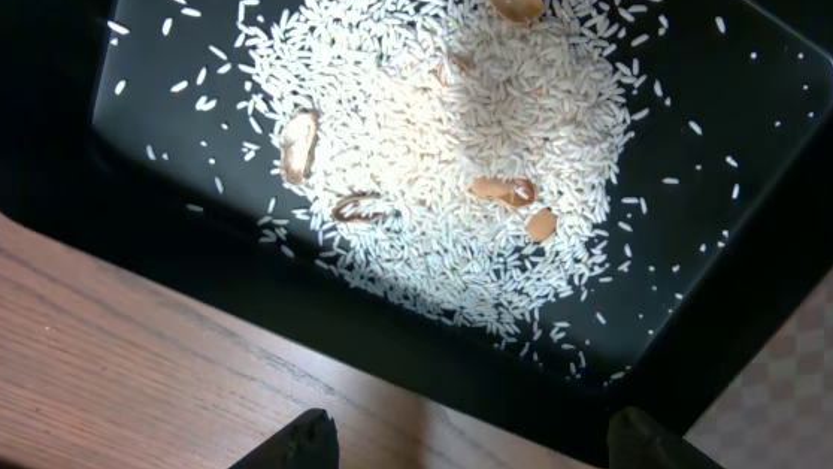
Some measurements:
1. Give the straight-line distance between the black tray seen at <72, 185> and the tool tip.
Around 17.9 cm to the black tray seen at <72, 185>.
